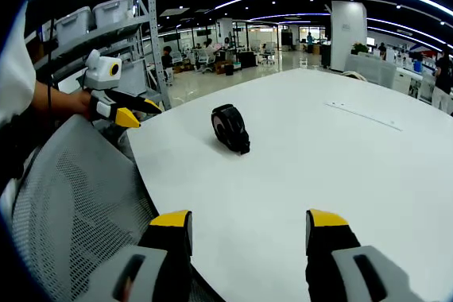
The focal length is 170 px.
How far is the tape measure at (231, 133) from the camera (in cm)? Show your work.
Physical size ≈ 9.8 cm
Endpoints: (222, 106), (237, 151)
Size in the image = √((237 − 222)² + (151 − 106)²) = 47 px
Distance from the camera = focal length × physical size / size in the image = 170 × 9.8 / 47 = 35.4 cm
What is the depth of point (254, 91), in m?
0.699
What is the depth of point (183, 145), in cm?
38.6
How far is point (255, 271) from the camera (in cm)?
14.9
